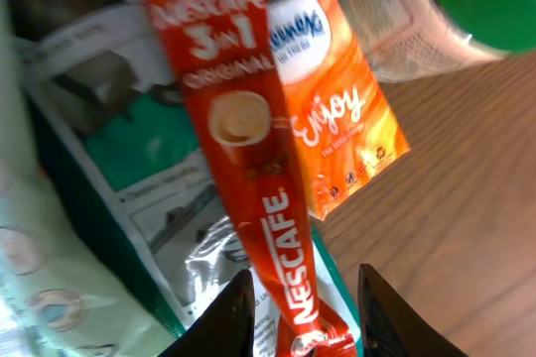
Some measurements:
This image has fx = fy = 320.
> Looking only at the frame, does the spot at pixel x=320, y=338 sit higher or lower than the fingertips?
lower
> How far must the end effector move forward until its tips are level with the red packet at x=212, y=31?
24 millimeters
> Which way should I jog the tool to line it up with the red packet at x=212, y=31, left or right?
left
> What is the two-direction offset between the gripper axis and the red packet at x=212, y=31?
left by 23 millimeters; up by 71 millimeters
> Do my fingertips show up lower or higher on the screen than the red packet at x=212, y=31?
lower
